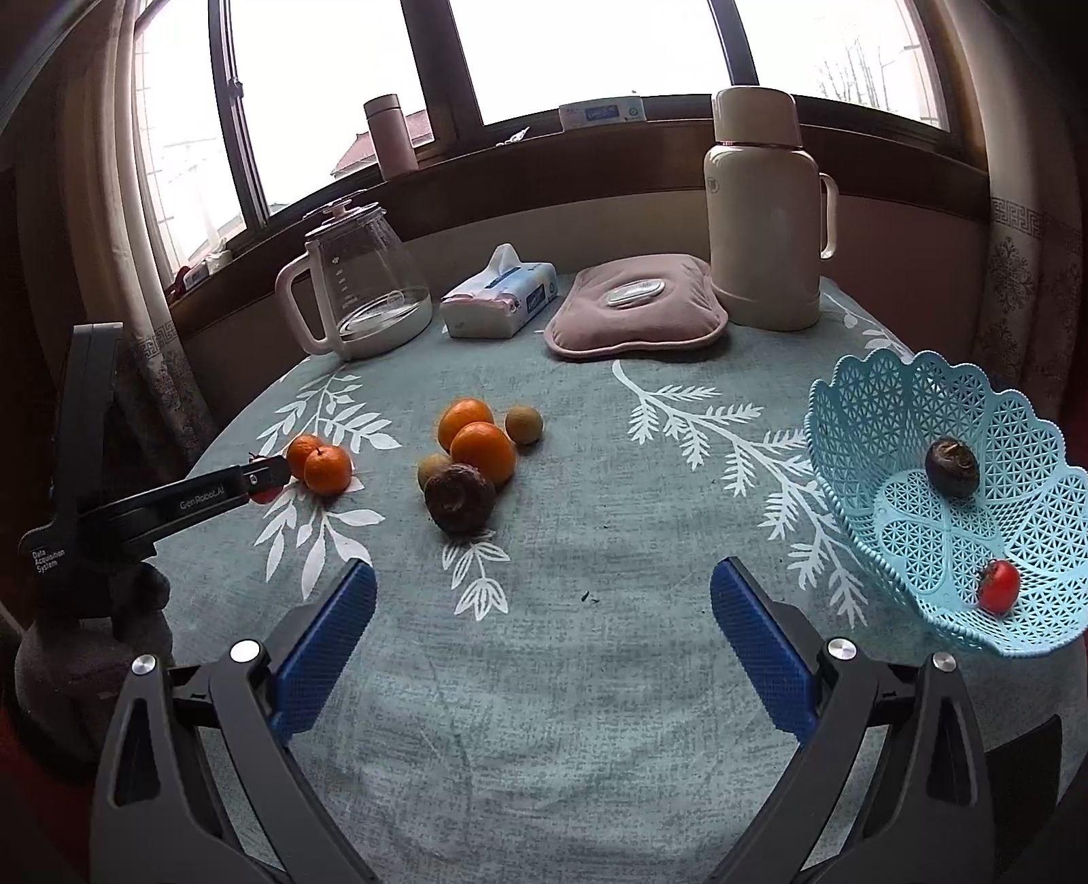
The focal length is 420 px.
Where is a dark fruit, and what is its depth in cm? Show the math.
Position in the image: (459, 495)
Edges: (434, 473), (485, 524)
Apparent span = sqrt((485 - 434)^2 + (524 - 473)^2) = 72 px
Physical span ≈ 4.1 cm
Distance from the camera = focal length * physical span / apparent span = 420 * 4.1 / 72 = 23.9 cm
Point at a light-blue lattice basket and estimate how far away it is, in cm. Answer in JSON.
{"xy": [874, 421], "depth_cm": 20.0}
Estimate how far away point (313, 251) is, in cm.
42.6
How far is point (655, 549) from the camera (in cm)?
20.0
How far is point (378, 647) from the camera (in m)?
0.184
